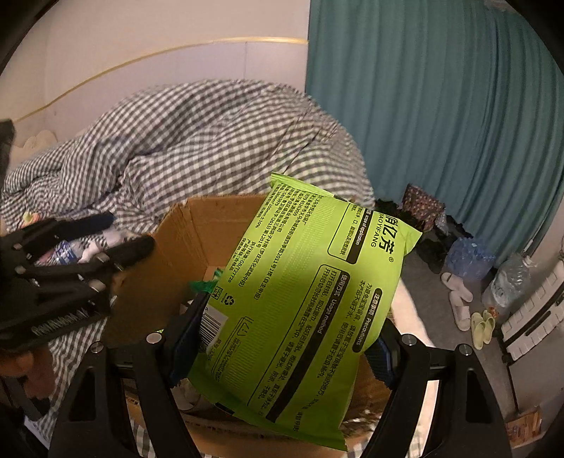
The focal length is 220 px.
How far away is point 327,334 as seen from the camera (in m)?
0.079

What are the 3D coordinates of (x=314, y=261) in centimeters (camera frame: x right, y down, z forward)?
(1.4, 1.1, 9.6)

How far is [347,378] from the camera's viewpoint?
70mm

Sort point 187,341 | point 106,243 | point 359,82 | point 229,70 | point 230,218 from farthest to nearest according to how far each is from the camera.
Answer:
point 359,82
point 229,70
point 106,243
point 230,218
point 187,341

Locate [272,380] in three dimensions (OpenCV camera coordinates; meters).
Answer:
(-0.004, 0.056, 0.071)

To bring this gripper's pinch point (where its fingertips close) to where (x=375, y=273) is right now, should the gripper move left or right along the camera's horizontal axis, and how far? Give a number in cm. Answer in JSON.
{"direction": "right", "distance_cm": 4.1}

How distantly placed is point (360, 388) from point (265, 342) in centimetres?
15.5

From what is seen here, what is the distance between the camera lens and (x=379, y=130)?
1.241 metres

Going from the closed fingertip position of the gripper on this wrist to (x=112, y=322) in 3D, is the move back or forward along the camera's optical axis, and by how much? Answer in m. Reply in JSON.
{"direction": "forward", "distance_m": 0.021}

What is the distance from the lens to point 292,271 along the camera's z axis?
94 millimetres

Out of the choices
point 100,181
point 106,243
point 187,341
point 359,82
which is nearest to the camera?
point 187,341

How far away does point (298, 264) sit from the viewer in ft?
0.314

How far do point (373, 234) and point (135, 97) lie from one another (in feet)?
1.790

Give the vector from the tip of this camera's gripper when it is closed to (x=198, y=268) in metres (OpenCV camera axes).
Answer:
(-0.145, 0.019, 0.226)

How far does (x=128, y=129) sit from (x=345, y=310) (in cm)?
49.9

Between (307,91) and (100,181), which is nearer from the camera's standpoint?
(100,181)

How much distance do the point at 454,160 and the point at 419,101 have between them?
0.624 metres

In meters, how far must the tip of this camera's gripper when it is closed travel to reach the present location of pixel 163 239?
0.211

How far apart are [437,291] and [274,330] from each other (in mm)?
1414

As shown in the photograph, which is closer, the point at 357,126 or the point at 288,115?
the point at 288,115

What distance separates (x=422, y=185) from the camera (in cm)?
154.5

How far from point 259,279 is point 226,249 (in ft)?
0.937

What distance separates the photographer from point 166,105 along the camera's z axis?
1.145 ft

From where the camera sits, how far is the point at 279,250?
0.329ft

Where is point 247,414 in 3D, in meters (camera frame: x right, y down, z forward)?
(-0.015, 0.077, 0.069)

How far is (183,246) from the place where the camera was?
311mm

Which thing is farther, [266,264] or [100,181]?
[100,181]
